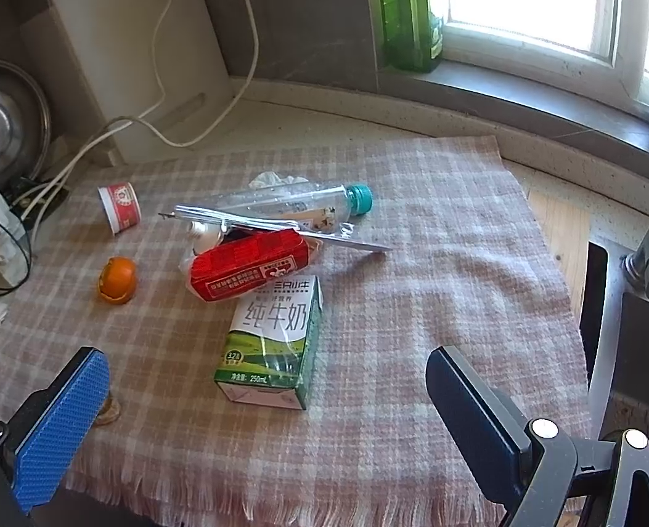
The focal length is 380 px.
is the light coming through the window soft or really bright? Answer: it's really bright, so the window looks washed out to white.
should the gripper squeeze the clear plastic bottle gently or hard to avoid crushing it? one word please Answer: gently
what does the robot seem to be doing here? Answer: it looks like it's getting ready to pick up or clear away the packaging and other bits on the checked cloth.
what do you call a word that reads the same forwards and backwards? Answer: it's called a palindrome, like 'level'.
how far the pink plaid cloth at (431, 274) from the green milk carton at (273, 341)
A rough figure will do. Use a full sentence. Answer: The estimated distance from the green milk carton at (273, 341) to the pink plaid cloth at (431, 274) is 7 inches.
